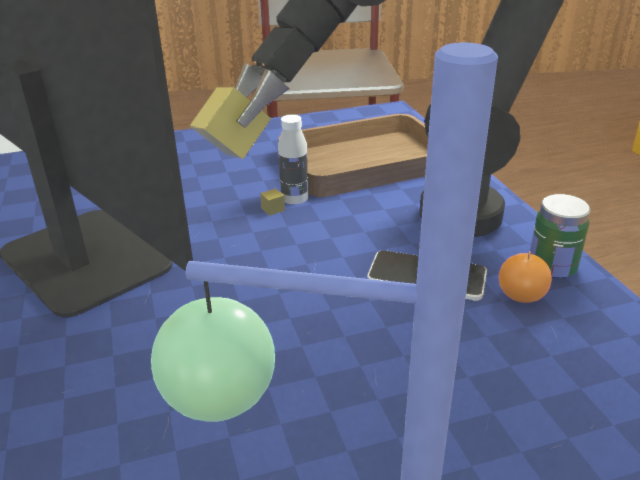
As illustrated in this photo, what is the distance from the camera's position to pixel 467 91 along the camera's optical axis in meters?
0.237

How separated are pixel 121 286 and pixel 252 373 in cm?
55.4

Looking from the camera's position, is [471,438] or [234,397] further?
[471,438]

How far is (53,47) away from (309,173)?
453 mm

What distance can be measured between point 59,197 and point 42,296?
129 mm

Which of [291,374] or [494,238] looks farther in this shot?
[494,238]

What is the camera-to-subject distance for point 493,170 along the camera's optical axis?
0.898 m

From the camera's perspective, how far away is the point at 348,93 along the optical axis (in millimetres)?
1963

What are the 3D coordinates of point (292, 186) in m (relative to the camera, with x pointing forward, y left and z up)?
(1.016, 0.043, 0.084)

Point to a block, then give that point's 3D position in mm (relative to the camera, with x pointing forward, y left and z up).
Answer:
(272, 202), at (995, 73, 58)

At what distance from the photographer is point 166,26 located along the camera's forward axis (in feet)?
10.276

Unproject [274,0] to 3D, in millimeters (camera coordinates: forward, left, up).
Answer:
(2178, 154, 810)

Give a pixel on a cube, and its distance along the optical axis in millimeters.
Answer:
(225, 123), 766 millimeters

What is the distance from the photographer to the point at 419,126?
3.964 feet

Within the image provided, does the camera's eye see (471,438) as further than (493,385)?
No

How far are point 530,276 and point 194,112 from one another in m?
2.517

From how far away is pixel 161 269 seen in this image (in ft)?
2.848

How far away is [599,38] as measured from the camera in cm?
339.3

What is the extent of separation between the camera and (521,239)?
3.069ft
